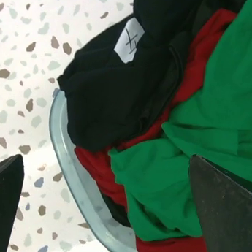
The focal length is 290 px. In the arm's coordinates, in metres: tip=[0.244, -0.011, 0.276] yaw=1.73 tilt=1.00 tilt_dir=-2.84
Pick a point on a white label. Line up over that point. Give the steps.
White label: at (128, 40)
Where the gripper would land: (140, 160)
Error right in the image ≈ -0.009 m
Error up in the image ≈ 0.127 m
Image right, in the arm's axes = (cos(yaw), sin(yaw)) = (cos(1.73), sin(1.73)) = (-0.159, 0.987)
Image up, in the arm's axes = (-sin(yaw), cos(yaw)) = (-0.987, -0.159)
Move = error right * image right + error up * image up = -0.009 * (-0.159, 0.987) + 0.127 * (-0.987, -0.159) = (-0.124, -0.029) m
New position = tip + move = (0.244, -0.011) + (-0.124, -0.029) = (0.120, -0.040) m
Length of the move = sqrt((-0.124)^2 + (-0.029)^2) = 0.127 m
Lined up before moving (within 0.02 m)? 0.127 >= 0.02, so no
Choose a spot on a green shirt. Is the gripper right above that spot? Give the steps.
Green shirt: at (241, 110)
Where the gripper would land: (140, 160)
Error right in the image ≈ 0.101 m
Error up in the image ≈ 0.051 m
Image right, in the arm's axes = (cos(yaw), sin(yaw)) = (cos(1.73), sin(1.73)) = (-0.159, 0.987)
Image up, in the arm's axes = (-sin(yaw), cos(yaw)) = (-0.987, -0.159)
Move = error right * image right + error up * image up = 0.101 * (-0.159, 0.987) + 0.051 * (-0.987, -0.159) = (-0.066, 0.092) m
New position = tip + move = (0.244, -0.011) + (-0.066, 0.092) = (0.178, 0.081) m
Length of the move = sqrt((-0.066)^2 + 0.092^2) = 0.113 m
Lined up (within 0.02 m)? 0.113 >= 0.02, so no
